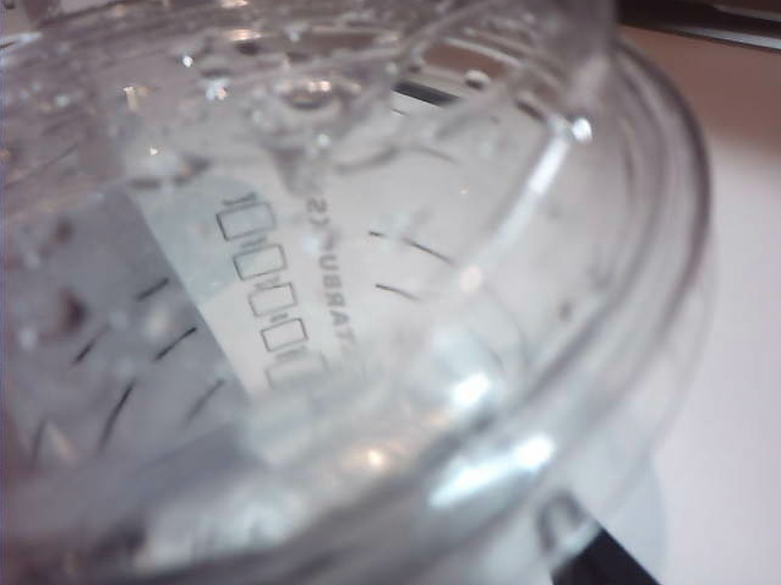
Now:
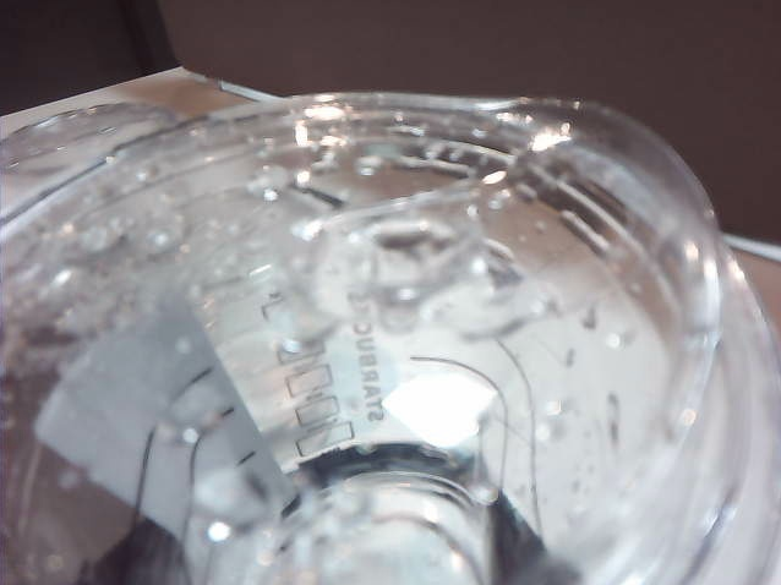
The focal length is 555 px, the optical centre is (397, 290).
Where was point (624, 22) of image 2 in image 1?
out of view
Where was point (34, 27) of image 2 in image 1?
out of view
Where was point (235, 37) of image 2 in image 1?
out of view
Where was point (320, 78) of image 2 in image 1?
out of view
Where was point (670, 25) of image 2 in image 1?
out of view
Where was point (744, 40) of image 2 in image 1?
out of view
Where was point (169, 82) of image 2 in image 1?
out of view
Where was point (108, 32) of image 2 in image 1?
out of view
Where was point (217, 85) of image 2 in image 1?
out of view
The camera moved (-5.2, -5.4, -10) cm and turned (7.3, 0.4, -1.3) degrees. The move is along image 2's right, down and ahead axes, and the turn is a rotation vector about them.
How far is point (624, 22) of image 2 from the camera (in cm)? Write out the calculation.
Same point in image 1: out of view, so can't triangulate
Depth by eye ≈ 38.8 cm
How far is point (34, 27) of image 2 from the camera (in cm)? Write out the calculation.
Same point in image 1: out of view, so can't triangulate
Depth by eye ≈ 94.5 cm
